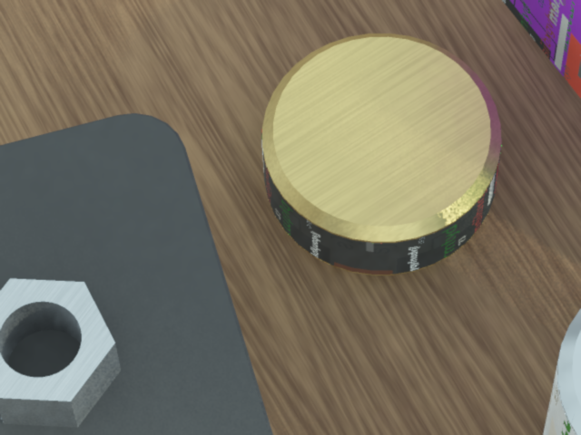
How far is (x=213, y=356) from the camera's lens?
70.2 centimetres

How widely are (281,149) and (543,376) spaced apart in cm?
12.1

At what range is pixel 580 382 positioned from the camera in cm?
69.5

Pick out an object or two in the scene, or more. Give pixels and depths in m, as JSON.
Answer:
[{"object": "nut", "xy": [71, 383], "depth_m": 0.677}]

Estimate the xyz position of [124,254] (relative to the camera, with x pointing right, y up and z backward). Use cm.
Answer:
(-5.1, -1.1, -71.9)

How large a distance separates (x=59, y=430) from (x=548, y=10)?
0.27m

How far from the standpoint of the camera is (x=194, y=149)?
86.0 cm

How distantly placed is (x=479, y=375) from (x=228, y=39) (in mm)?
166

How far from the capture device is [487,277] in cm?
83.4

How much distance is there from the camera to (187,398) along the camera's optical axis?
69.6 cm

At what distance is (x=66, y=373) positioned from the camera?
67.8 centimetres

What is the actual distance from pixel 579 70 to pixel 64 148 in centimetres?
21.5

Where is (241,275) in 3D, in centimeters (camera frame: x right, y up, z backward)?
(-1.8, -2.1, -83.6)

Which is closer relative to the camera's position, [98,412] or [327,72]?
[98,412]

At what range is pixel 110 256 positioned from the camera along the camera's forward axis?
718 millimetres

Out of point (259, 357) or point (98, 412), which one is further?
point (259, 357)

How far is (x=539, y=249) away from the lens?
838mm

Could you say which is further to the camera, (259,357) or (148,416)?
(259,357)
